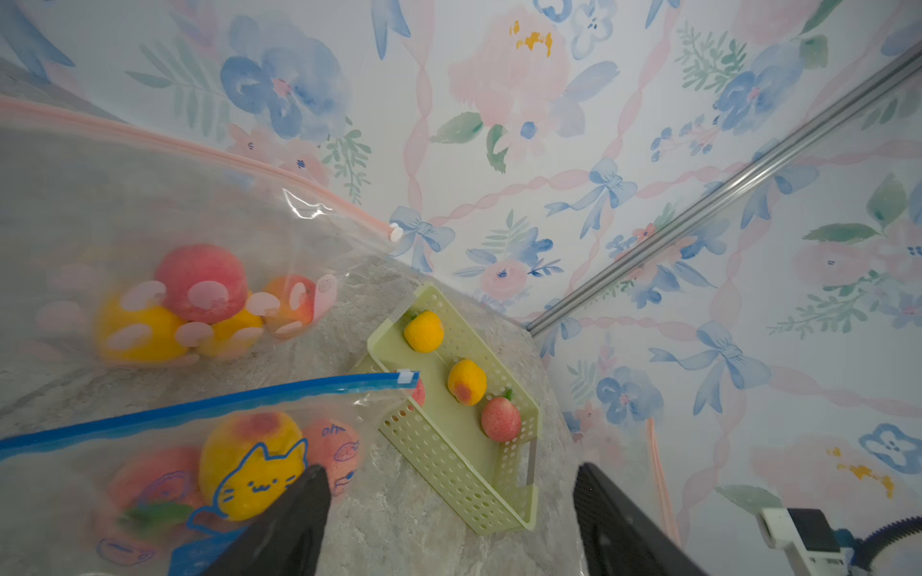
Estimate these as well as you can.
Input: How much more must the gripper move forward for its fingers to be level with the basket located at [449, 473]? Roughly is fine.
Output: 0.19 m
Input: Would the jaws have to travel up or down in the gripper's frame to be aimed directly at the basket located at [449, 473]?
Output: down
